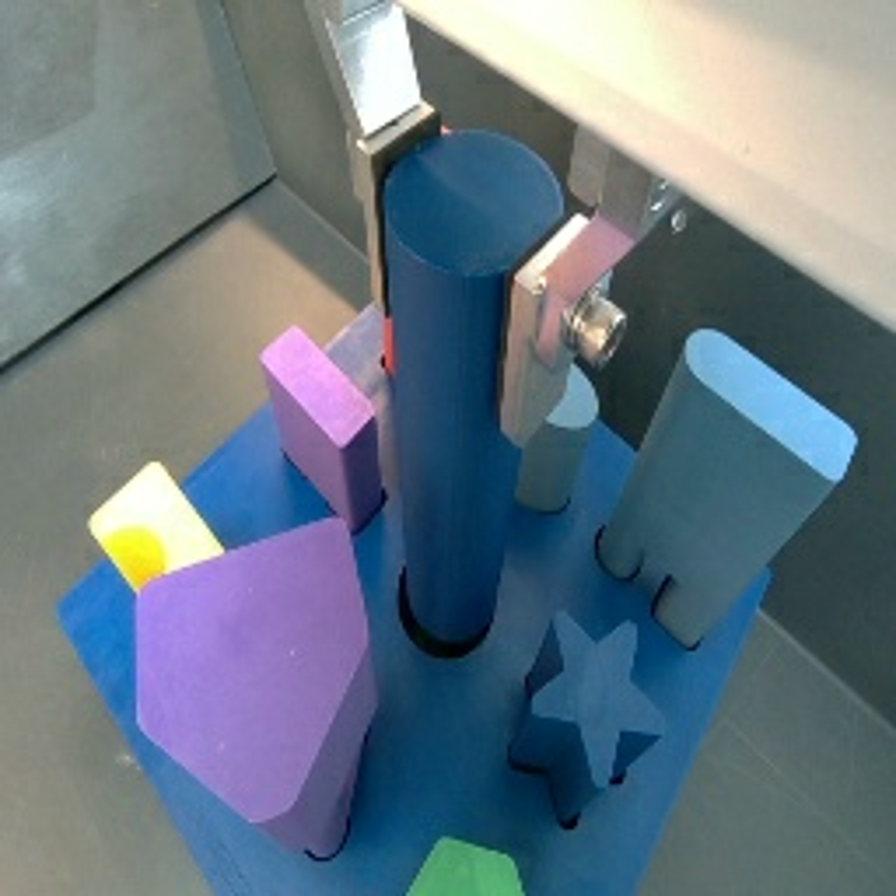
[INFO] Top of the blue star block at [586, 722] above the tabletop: 10.3 cm
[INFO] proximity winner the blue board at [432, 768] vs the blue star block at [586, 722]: the blue star block
